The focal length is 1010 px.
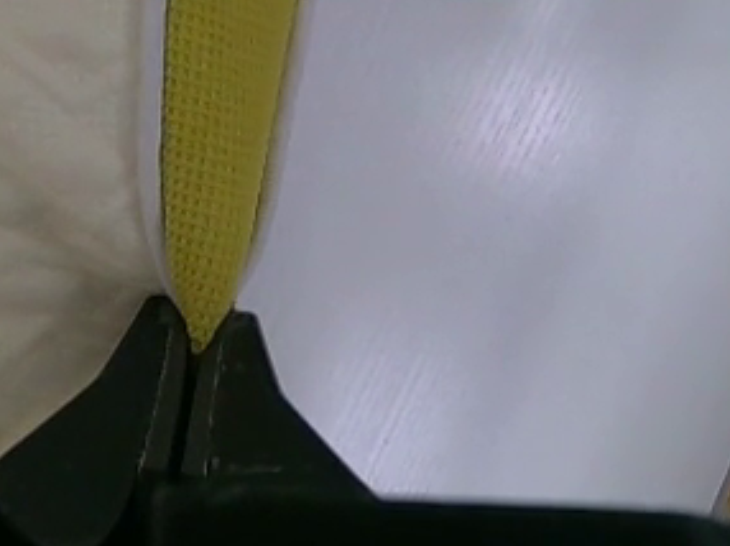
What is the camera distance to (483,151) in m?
0.406

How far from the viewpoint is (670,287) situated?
17.35 inches

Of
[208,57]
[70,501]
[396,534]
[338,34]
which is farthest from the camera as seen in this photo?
[338,34]

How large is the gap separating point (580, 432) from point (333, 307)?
0.121 m

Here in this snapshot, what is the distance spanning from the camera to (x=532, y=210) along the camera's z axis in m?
0.416

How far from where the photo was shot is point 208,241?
0.457 feet

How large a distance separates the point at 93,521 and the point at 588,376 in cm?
37.7

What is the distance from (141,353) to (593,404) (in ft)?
1.119

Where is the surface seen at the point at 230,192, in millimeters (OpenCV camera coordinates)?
(-19, -12, 142)

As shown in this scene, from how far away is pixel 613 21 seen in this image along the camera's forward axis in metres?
0.421

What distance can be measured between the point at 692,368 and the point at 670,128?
0.336ft

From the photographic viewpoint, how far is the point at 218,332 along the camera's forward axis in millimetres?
127

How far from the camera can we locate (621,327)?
0.434m

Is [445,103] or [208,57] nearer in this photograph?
[208,57]

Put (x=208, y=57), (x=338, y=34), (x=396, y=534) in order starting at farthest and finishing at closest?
(x=338, y=34) → (x=208, y=57) → (x=396, y=534)

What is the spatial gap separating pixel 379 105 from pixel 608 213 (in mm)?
109

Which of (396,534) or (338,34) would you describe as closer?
(396,534)

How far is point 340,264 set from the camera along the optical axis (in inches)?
15.31

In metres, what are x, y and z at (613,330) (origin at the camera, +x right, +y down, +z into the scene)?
(0.102, 0.023, 0.433)

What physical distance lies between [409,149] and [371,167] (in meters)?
0.017

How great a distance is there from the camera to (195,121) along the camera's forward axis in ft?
0.467

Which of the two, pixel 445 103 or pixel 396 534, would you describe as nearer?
pixel 396 534

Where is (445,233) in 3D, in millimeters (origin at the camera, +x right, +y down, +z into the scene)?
(31, -16, 403)
